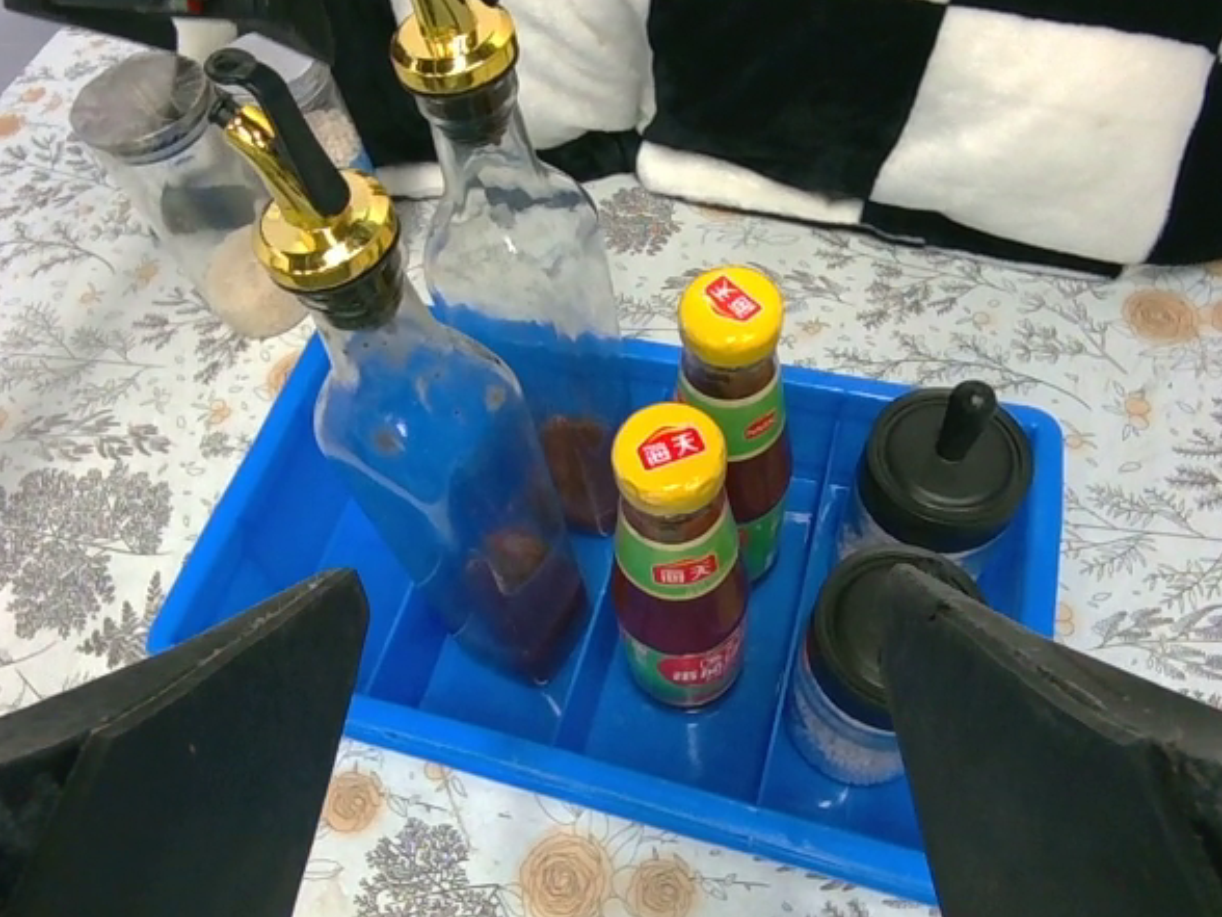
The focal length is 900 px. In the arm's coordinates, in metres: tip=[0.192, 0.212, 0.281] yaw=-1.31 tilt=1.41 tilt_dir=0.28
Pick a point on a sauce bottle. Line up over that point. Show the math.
Sauce bottle: pixel (680, 587)
Spot straight below the gripper: (682, 809)
Error right in the image ~ 0.006 m
Error up in the image ~ 0.060 m
Image right, in the arm's axes = (cos(yaw), sin(yaw)) = (cos(-1.31), sin(-1.31)) = (0.258, -0.966)
Image up, in the arm's axes = (-sin(yaw), cos(yaw)) = (0.966, 0.258)
Move = error right * image right + error up * image up = 0.006 * (0.258, -0.966) + 0.060 * (0.966, 0.258) = (0.060, 0.010) m
New position = tip + move = (0.192, 0.212) + (0.060, 0.010) = (0.252, 0.222) m
Distance to move = sqrt(0.060**2 + 0.010**2) = 0.061 m
Lined up already (within 0.02 m)? 0.061 >= 0.02, so no
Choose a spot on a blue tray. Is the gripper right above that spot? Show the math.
Blue tray: pixel (755, 809)
Spot straight below the gripper: (682, 809)
Error right in the image ~ 0.026 m
Error up in the image ~ -0.001 m
Image right, in the arm's axes = (cos(yaw), sin(yaw)) = (cos(-1.31), sin(-1.31)) = (0.258, -0.966)
Image up, in the arm's axes = (-sin(yaw), cos(yaw)) = (0.966, 0.258)
Move = error right * image right + error up * image up = 0.026 * (0.258, -0.966) + (-0.001) * (0.966, 0.258) = (0.006, -0.025) m
New position = tip + move = (0.192, 0.212) + (0.006, -0.025) = (0.198, 0.187) m
Distance to move = sqrt(0.006**2 + (-0.025)**2) = 0.026 m
Lined up (within 0.02 m)? 0.026 >= 0.02, so no
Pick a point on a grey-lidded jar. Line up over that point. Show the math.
Grey-lidded jar: pixel (944, 477)
Spot straight below the gripper: (682, 809)
Error right in the image ~ 0.104 m
Error up in the image ~ 0.110 m
Image right, in the arm's axes = (cos(yaw), sin(yaw)) = (cos(-1.31), sin(-1.31)) = (0.258, -0.966)
Image up, in the arm's axes = (-sin(yaw), cos(yaw)) = (0.966, 0.258)
Move = error right * image right + error up * image up = 0.104 * (0.258, -0.966) + 0.110 * (0.966, 0.258) = (0.133, -0.072) m
New position = tip + move = (0.192, 0.212) + (0.133, -0.072) = (0.325, 0.140) m
Distance to move = sqrt(0.133**2 + (-0.072)**2) = 0.151 m
Lined up already (within 0.02 m)? 0.151 >= 0.02, so no
